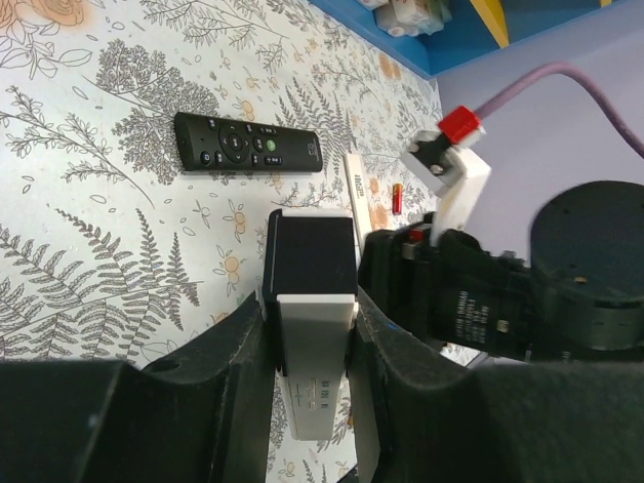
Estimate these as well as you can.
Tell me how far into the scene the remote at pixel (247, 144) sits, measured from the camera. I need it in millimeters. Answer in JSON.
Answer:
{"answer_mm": 299}
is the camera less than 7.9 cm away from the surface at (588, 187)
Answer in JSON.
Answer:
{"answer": false}
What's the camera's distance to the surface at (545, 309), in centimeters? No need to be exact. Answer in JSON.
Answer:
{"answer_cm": 18}
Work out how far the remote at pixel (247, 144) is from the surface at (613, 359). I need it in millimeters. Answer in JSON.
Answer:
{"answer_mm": 259}
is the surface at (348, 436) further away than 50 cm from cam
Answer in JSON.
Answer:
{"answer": false}
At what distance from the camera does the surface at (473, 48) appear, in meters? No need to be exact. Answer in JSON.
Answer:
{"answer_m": 0.68}
